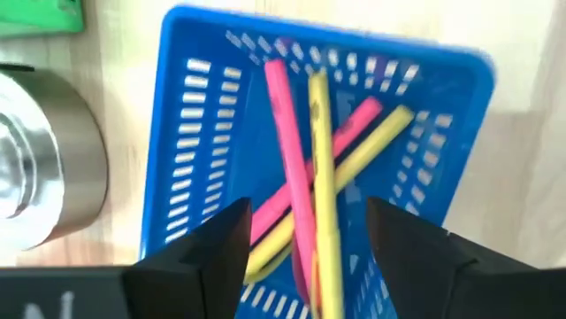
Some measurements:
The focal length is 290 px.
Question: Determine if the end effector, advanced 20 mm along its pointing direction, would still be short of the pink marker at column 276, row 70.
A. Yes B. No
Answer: A

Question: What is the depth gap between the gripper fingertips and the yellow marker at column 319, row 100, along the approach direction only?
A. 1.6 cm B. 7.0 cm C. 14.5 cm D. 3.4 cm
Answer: D

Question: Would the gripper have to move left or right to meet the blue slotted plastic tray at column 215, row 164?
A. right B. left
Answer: B

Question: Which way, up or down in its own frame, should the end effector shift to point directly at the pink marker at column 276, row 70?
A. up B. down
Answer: A

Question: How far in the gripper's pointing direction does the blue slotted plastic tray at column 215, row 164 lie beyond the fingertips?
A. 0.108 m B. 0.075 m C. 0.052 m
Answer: C

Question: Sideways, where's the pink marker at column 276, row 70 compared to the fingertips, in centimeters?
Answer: Left 1.4 cm.

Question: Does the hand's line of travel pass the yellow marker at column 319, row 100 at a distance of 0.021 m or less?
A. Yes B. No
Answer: B

